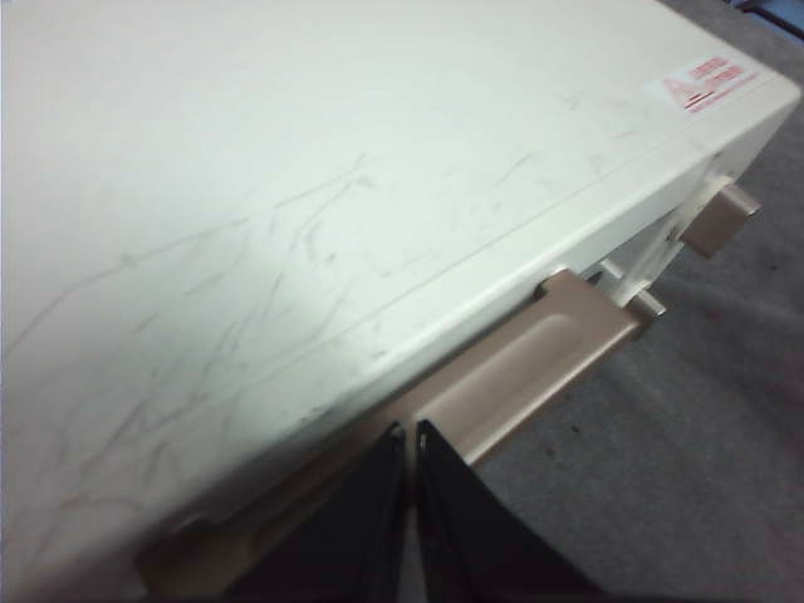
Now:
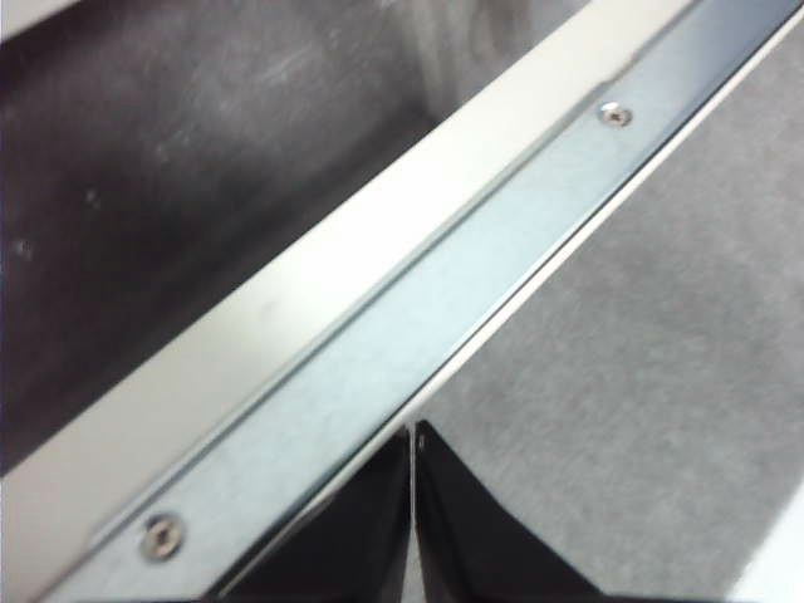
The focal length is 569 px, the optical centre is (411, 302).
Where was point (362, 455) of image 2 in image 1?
moved
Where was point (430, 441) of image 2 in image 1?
on the gripper
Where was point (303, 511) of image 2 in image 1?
moved
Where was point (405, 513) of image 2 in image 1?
on the gripper
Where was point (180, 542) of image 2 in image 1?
out of view
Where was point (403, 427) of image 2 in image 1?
on the gripper
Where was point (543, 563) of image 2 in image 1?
on the gripper
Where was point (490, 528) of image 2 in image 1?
on the gripper
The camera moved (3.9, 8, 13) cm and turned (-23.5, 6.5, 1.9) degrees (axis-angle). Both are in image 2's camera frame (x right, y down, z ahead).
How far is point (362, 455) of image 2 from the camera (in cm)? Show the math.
Match in image 1: it moved, so can't triangulate
Depth by eye ≈ 9.3 cm
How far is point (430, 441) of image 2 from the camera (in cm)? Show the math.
Match in image 1: it moves with the camera, so can't triangulate
Depth by eye ≈ 10.7 cm
